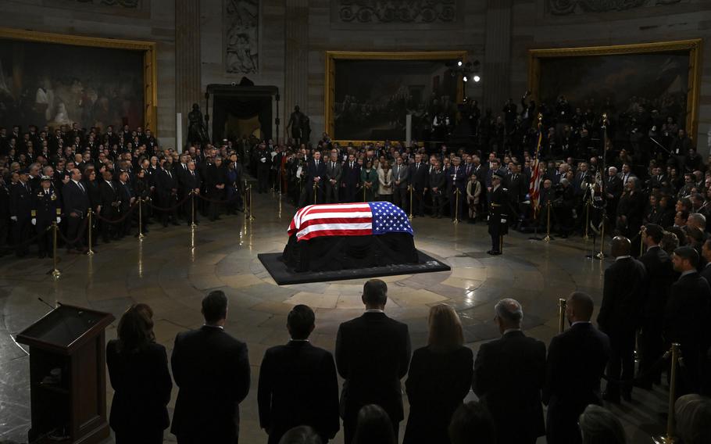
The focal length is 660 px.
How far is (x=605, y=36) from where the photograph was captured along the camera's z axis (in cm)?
2264

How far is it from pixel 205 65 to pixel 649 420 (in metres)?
23.5

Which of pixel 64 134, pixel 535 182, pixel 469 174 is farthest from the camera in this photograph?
pixel 64 134

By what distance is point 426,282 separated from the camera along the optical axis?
11.1 metres

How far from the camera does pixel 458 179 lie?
17375 millimetres

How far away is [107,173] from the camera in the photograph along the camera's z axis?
13992mm

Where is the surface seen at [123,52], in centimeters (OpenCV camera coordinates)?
(-854, -622, 2444)

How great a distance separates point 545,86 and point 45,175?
1771 centimetres

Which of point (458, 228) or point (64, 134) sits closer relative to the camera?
point (458, 228)

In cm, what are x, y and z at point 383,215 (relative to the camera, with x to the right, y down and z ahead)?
(50, -12, 1191)

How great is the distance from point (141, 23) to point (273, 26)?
5231mm

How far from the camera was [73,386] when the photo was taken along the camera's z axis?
5.29 metres

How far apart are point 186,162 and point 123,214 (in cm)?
263

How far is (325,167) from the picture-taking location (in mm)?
18438

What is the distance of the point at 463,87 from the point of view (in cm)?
2572

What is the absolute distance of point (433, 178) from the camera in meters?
17.8

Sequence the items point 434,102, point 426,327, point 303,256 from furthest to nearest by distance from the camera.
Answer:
point 434,102, point 303,256, point 426,327

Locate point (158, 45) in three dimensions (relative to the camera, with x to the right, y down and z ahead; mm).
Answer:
(-7493, -6691, 25250)

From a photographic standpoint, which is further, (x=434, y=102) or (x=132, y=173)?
(x=434, y=102)

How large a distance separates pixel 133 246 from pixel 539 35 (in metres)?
17.3

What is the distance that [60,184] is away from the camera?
14.4 meters

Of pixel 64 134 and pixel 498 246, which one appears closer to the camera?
pixel 498 246

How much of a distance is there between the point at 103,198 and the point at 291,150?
30.1 feet
